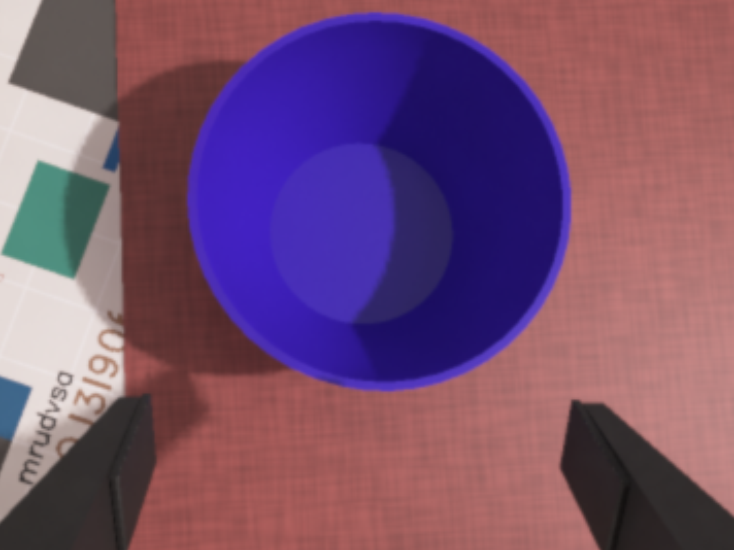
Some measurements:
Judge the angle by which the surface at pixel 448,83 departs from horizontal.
72°.
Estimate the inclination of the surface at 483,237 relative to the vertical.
28°.
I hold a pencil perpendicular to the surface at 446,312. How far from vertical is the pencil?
62°.
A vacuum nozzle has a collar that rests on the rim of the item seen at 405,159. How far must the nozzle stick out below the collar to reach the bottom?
4.9 centimetres.
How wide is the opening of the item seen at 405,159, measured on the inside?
9.9 centimetres.
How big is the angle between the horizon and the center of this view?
79°.
